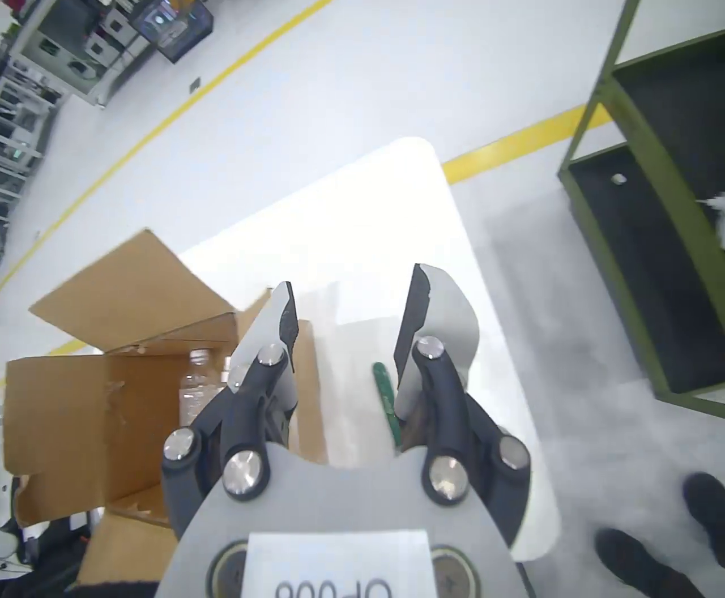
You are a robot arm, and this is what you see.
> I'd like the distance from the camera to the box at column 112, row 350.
About 418 mm from the camera.
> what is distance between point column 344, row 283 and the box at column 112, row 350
Roughly 384 mm.
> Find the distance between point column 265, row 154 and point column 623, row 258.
Close to 1568 mm.
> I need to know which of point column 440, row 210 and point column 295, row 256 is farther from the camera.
I think point column 295, row 256.
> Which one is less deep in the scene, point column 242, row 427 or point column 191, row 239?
Point column 242, row 427, it seems.
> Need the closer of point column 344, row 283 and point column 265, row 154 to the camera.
Looks like point column 344, row 283.
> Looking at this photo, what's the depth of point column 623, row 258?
Point column 623, row 258 sits about 660 mm away.
